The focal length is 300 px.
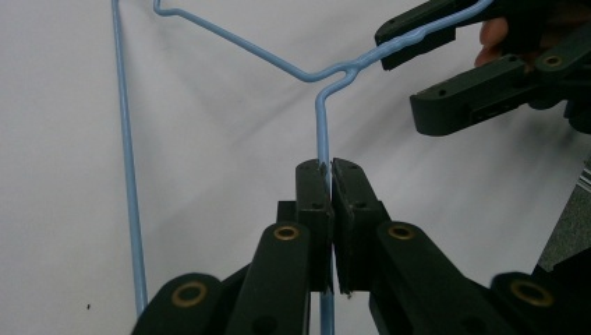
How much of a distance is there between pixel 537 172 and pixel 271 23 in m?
0.221

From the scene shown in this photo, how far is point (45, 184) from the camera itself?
16.3 cm

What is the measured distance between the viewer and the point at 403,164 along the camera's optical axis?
0.192m

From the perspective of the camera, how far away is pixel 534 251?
17.1 centimetres

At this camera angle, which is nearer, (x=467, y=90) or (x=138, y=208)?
(x=467, y=90)

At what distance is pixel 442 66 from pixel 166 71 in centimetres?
20.9

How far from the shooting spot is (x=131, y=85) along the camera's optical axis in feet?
0.660

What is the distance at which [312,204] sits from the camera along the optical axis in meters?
0.079

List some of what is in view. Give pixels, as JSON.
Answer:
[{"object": "wire", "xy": [321, 119]}]

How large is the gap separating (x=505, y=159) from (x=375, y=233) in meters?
0.180

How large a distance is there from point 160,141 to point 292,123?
82 millimetres

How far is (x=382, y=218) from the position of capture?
0.074 meters

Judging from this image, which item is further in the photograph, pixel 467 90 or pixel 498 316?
pixel 467 90

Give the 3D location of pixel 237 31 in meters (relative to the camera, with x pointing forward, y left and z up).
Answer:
(0.236, 0.045, 0.107)

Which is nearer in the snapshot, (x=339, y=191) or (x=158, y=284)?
(x=339, y=191)

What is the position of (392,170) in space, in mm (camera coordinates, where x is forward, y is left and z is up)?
(188, -60, -2)

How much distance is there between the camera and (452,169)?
19.3cm

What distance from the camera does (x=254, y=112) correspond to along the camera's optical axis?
0.200m
